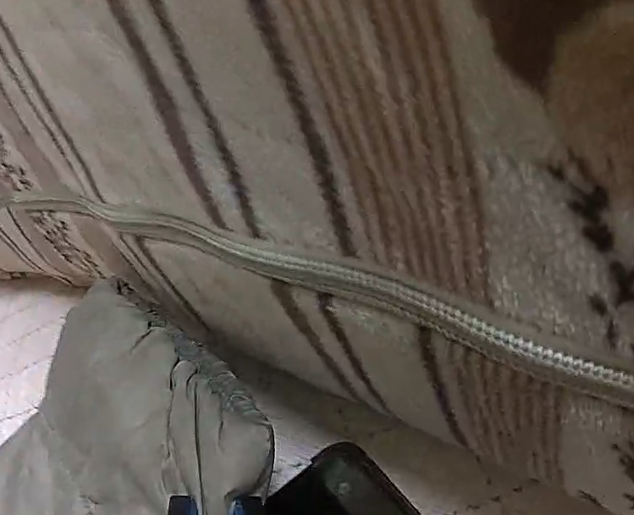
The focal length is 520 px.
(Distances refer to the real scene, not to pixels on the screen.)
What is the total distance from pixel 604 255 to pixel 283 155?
5.4 cm

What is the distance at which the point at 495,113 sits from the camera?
2.29 inches

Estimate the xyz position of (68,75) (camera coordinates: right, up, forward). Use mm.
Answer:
(-60, 50, 118)

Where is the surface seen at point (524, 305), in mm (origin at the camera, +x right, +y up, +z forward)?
(30, -5, 71)

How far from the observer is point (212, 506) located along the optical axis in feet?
0.371

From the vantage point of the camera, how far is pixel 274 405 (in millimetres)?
178

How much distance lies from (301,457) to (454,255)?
108mm

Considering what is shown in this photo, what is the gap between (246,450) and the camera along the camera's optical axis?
0.122 m

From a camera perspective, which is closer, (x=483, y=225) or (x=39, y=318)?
(x=483, y=225)

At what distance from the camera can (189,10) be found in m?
0.080

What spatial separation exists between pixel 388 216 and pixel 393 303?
0.060 ft

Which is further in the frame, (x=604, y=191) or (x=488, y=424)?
(x=488, y=424)

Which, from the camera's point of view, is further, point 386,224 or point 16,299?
point 16,299

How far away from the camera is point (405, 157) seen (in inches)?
2.84

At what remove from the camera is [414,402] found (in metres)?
0.113

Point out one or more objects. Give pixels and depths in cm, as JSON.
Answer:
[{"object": "striped beige cushion", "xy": [216, 46], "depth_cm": 8.2}]

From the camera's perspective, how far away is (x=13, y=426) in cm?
21.6

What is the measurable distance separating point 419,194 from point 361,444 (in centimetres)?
10.4
